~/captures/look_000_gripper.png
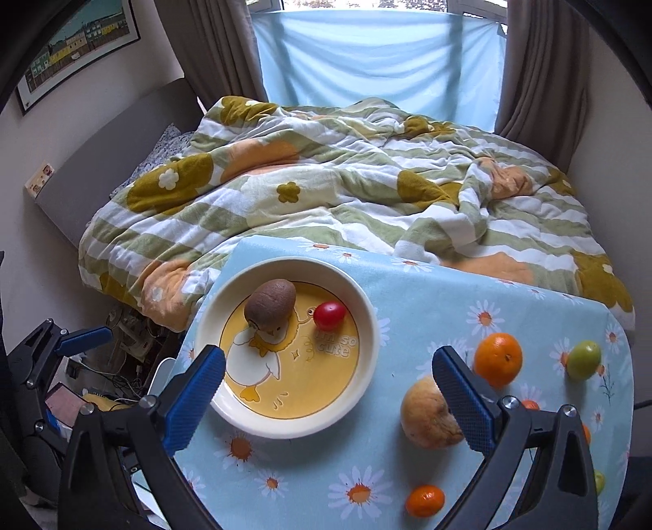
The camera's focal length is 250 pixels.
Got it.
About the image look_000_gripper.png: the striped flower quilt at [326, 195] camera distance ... 64.9 centimetres
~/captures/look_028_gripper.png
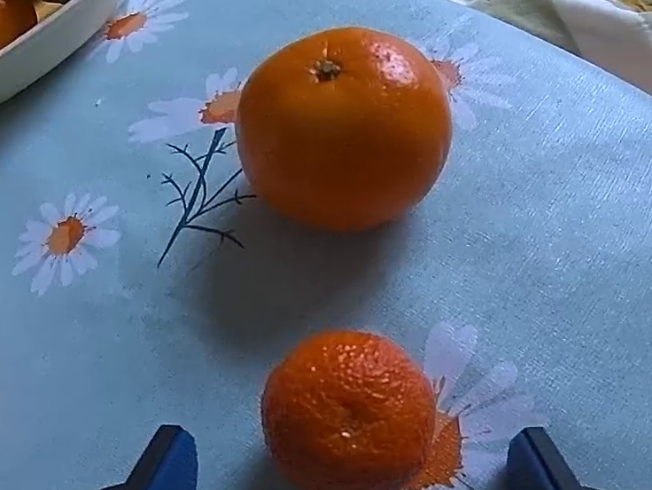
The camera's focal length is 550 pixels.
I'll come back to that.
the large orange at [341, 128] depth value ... 12.1 centimetres
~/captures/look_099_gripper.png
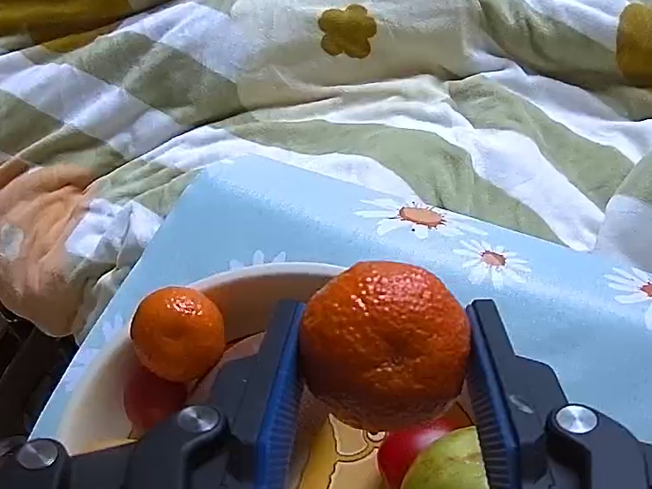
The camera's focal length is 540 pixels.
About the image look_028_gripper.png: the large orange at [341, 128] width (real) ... 5.5 centimetres
